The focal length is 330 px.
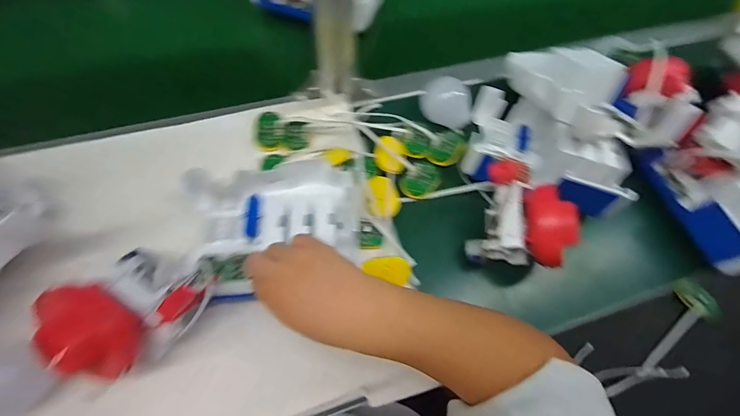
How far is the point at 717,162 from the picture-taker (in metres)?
0.423

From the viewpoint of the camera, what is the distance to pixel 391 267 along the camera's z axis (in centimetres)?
35.7

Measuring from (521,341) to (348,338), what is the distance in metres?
0.142

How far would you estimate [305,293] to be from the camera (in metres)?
0.274

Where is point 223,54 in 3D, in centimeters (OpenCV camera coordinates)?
(-26.7, -28.1, 60.9)

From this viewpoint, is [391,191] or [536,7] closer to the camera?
[391,191]

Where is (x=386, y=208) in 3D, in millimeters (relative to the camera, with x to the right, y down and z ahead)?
(19, 0, 380)

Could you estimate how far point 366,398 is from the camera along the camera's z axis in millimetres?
310

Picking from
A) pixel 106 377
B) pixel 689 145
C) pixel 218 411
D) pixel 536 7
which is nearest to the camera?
pixel 106 377

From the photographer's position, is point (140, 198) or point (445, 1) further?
point (445, 1)

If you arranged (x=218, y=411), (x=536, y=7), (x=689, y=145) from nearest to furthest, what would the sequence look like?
(x=218, y=411) < (x=689, y=145) < (x=536, y=7)

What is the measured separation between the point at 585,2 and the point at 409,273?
160.9 centimetres

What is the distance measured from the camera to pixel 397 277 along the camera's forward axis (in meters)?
0.358

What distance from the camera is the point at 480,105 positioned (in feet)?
1.545

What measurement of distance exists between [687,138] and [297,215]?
1.561ft

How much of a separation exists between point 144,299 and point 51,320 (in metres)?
0.062

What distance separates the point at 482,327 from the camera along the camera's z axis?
0.935 ft

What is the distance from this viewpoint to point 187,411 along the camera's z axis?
0.337 m

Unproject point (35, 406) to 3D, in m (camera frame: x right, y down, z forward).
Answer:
(-0.293, 0.174, 0.293)

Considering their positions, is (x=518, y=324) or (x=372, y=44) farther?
(x=372, y=44)

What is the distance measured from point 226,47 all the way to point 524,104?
519mm

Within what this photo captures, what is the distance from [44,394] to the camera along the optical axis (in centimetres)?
29.5

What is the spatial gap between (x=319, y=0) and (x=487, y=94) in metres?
0.261
